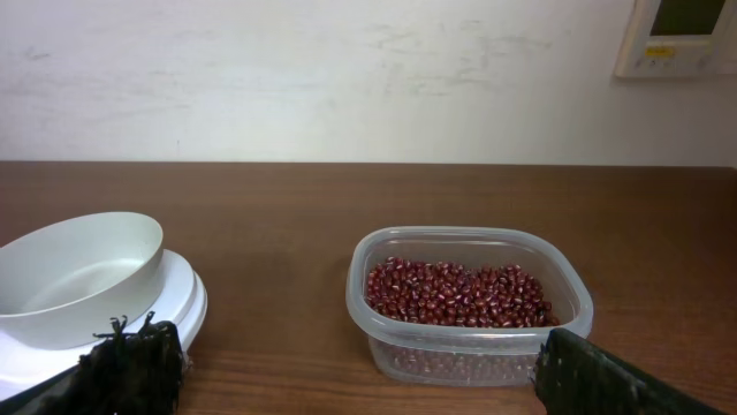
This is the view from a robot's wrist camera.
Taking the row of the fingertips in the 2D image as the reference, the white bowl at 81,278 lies above it.
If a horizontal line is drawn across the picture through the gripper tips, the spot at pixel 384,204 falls above it.
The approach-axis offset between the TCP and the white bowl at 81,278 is 18.5 cm.
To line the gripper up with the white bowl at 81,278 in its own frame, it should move 24.0 cm to the left and 11.3 cm down.
